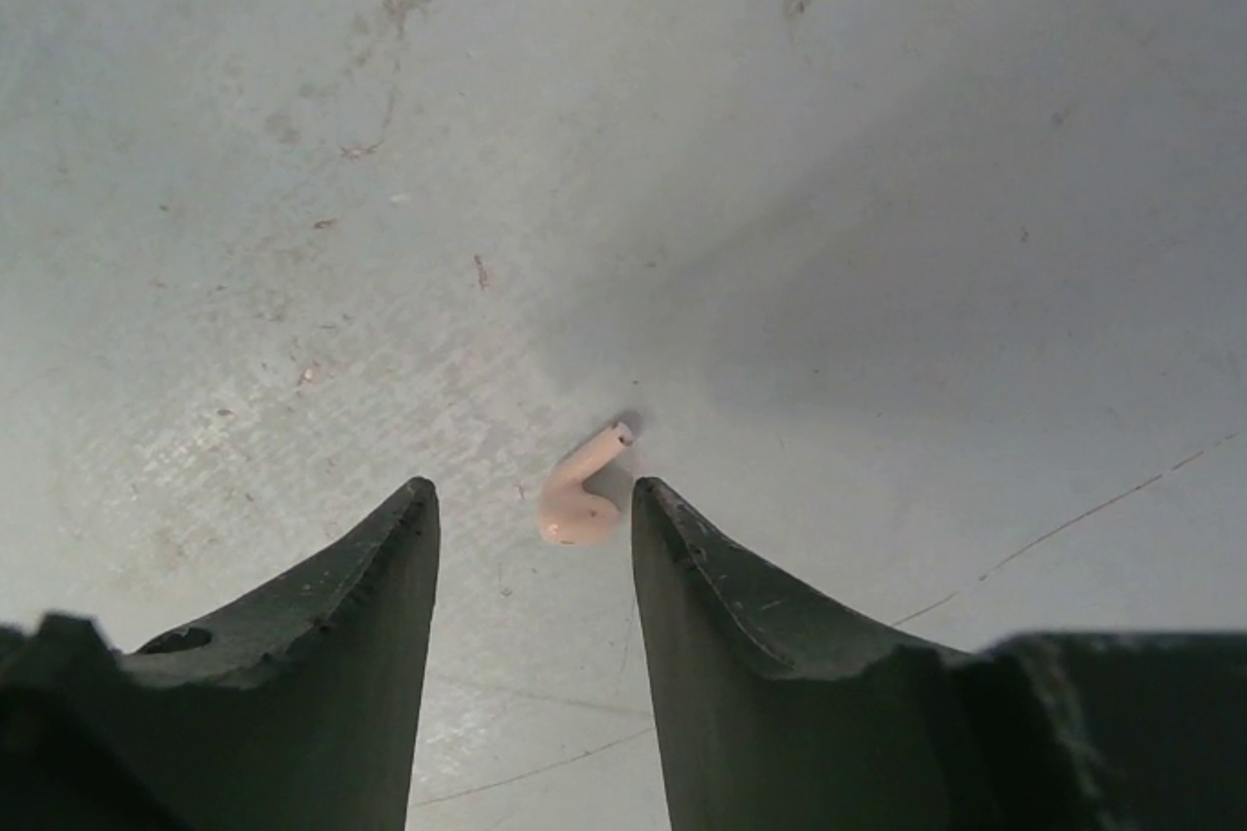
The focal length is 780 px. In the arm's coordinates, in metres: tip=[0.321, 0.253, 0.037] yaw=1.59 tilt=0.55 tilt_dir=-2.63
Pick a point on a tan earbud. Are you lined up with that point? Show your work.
Tan earbud: at (578, 514)
Where the gripper would land: (571, 424)
Gap right in the picture ≈ 0.004 m
Gap up in the picture ≈ -0.019 m
Picture right, in the arm's axes = (cos(yaw), sin(yaw)) = (cos(1.59), sin(1.59)) = (-0.019, 1.000)
Picture up, in the arm's axes = (-sin(yaw), cos(yaw)) = (-1.000, -0.019)
Move = gap right × picture right + gap up × picture up = 0.004 × (-0.019, 1.000) + (-0.019) × (-1.000, -0.019) = (0.019, 0.004) m
New position = tip + move = (0.321, 0.253) + (0.019, 0.004) = (0.340, 0.257) m
Length of the move = √(0.019² + 0.004²) = 0.019 m
Lined up (within 0.02 m)? 0.019 < 0.02, so yes
